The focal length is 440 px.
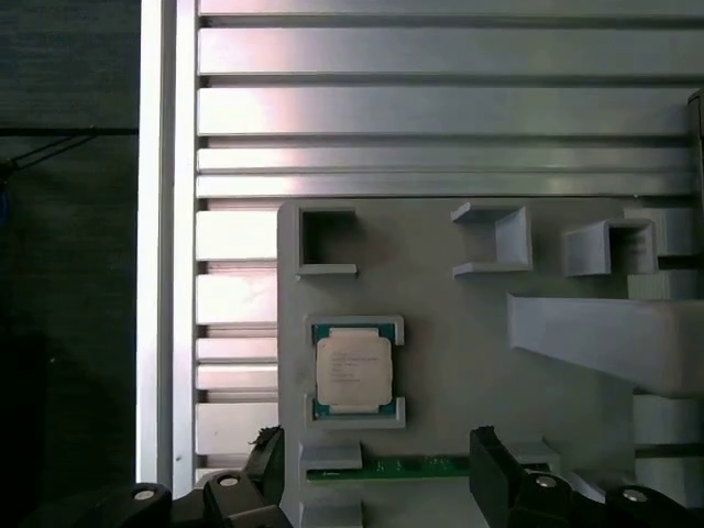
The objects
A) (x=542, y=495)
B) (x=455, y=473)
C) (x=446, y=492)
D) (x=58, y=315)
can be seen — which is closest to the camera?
(x=542, y=495)

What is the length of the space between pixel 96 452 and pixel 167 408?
101.4 centimetres

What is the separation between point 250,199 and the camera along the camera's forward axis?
278mm

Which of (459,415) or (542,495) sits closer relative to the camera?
(542,495)

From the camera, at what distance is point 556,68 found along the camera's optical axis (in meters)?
0.283

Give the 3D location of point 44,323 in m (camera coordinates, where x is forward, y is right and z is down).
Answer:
(1.084, -0.766, 0.139)

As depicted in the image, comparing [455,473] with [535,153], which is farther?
[535,153]

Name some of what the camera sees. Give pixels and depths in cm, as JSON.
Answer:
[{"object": "grey holder", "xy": [462, 363], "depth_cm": 26.6}, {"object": "cpu", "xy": [354, 370], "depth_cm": 24.9}, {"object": "green memory stick", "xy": [418, 466], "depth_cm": 25.0}]

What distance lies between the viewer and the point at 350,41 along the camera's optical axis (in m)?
0.281

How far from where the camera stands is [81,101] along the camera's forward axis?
3.717 feet

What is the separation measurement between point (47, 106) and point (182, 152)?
1.152 m

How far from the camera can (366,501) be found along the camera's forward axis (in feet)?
0.853

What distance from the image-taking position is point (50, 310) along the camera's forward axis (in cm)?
108.7

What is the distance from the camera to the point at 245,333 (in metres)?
0.273

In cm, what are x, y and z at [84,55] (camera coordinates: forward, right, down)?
(114.1, -70.2, -56.3)

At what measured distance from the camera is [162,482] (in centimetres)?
26.3

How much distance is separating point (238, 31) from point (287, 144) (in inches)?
3.20

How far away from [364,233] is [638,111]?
0.649 ft
